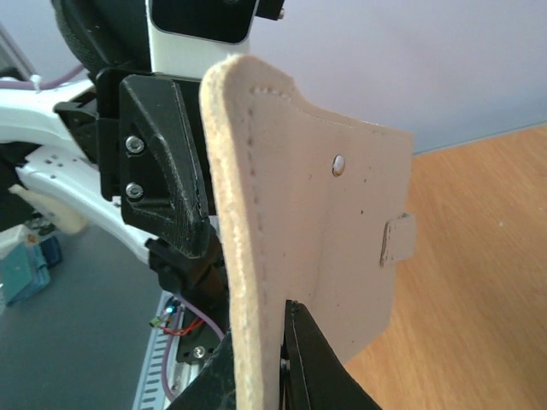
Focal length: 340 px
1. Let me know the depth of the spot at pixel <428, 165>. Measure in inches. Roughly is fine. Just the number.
24
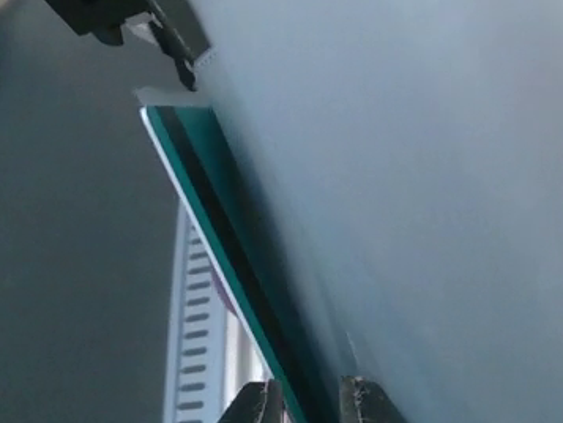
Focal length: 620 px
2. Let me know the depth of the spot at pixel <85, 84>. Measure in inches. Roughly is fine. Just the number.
22
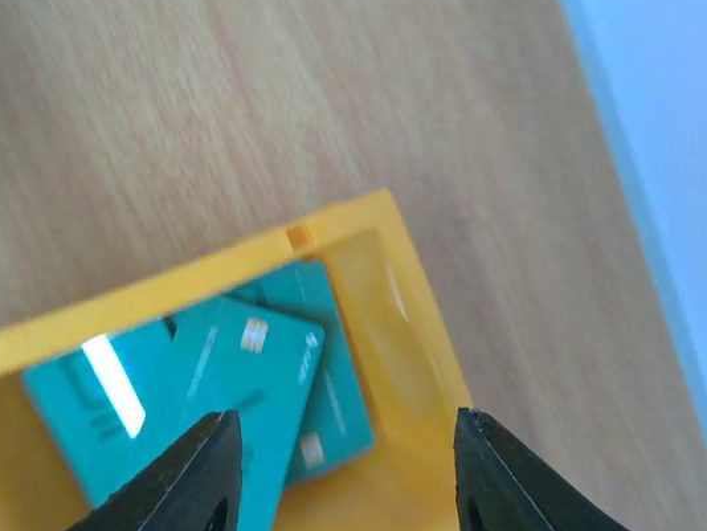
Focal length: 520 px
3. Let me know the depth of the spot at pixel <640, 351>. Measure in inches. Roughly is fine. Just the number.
13
